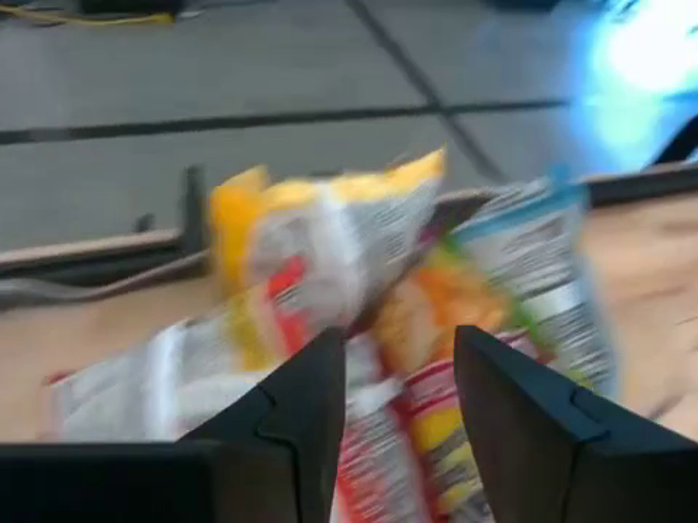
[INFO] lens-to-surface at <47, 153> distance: 1.64 m.
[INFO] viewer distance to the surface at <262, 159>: 1.80 m.
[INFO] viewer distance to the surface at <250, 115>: 1.98 m.
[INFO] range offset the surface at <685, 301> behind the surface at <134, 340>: 0.10 m.
